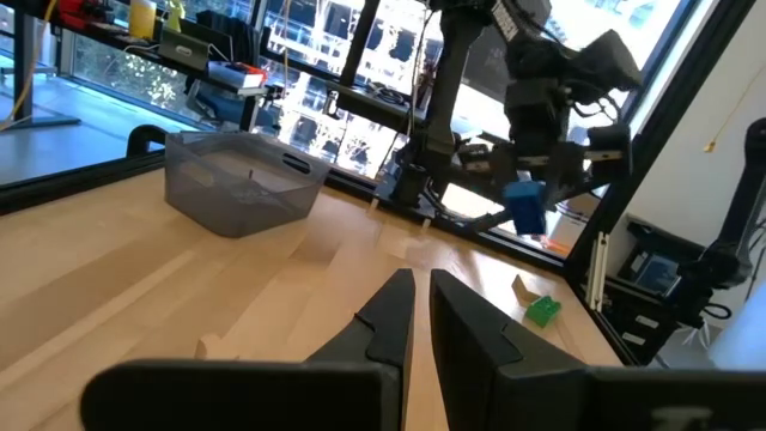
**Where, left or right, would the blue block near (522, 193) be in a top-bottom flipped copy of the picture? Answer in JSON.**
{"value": "right"}

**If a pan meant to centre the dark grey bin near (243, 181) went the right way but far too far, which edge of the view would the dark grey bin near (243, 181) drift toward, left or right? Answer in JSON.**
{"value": "right"}

